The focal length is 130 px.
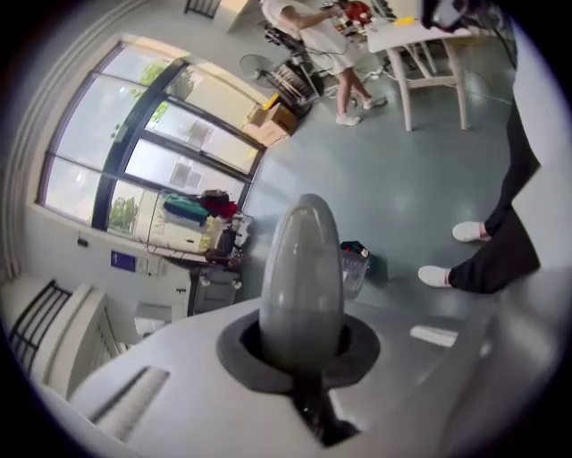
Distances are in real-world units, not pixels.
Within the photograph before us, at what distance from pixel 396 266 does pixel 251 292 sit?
171.1 cm

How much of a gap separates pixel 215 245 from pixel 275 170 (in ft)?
5.53

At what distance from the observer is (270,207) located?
1.92 m

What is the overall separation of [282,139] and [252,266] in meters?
2.23

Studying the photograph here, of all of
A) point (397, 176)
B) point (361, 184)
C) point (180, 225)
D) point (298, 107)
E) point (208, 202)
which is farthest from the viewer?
point (298, 107)

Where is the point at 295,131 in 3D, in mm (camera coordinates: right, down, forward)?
(114, -1627, 2013)

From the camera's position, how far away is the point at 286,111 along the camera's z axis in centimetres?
192.5

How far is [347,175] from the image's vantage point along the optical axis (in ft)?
3.72

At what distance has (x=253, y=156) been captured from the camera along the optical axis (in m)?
2.58

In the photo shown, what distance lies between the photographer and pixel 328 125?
1.47 meters

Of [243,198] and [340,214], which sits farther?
[243,198]

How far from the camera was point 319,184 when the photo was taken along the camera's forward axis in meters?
1.35

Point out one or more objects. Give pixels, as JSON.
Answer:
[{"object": "rounded handle", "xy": [302, 268]}, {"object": "clear trash can", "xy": [355, 265]}]

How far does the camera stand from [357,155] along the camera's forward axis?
3.578 ft

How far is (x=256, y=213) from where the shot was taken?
2.17 meters

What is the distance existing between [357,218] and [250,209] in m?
1.87

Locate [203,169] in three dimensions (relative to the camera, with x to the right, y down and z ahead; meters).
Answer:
(-1.516, -1.017, 2.061)

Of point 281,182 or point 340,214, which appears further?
point 281,182
